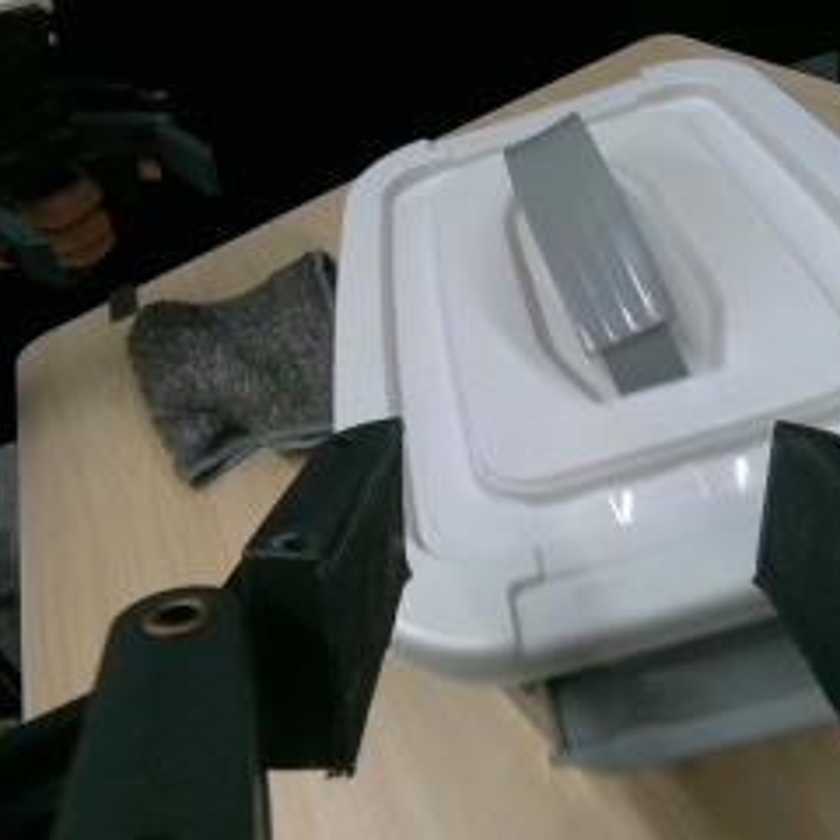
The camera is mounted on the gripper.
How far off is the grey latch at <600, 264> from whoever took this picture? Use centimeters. Looks like 19.8 centimeters.
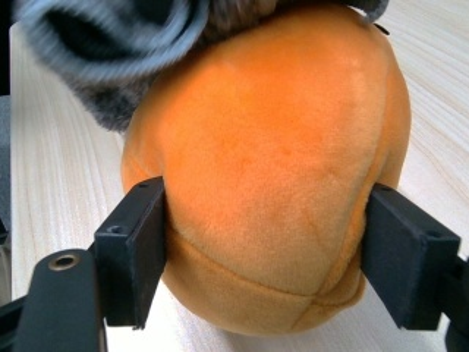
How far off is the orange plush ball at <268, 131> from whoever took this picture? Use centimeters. Looks like 7.5 centimeters.
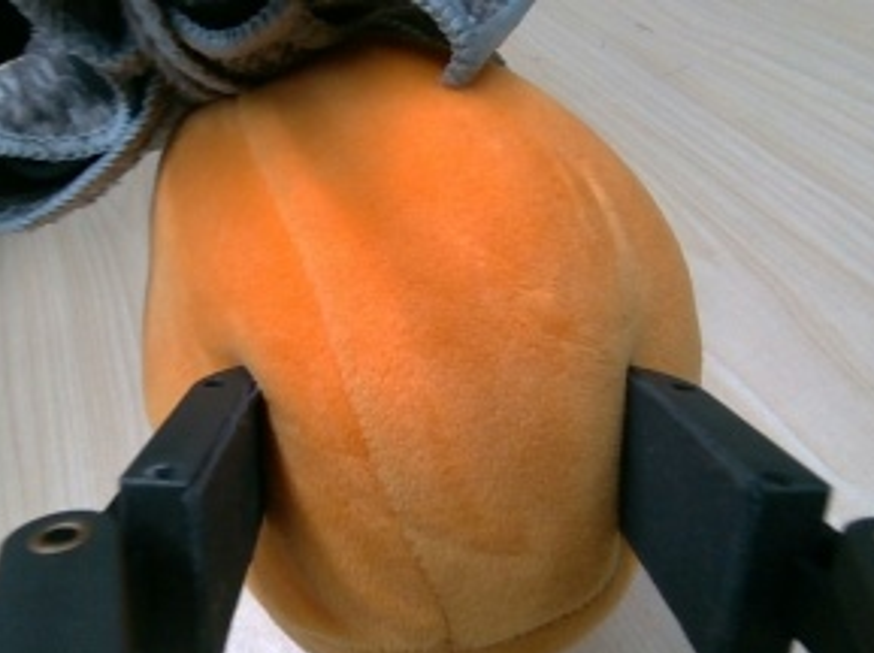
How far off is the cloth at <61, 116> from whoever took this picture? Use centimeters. Looks like 12.4 centimeters.
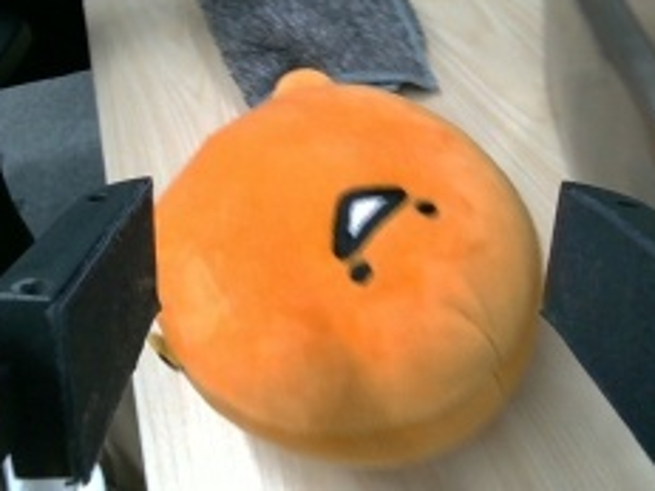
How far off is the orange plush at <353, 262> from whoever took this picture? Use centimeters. Looks like 16.7 centimeters.
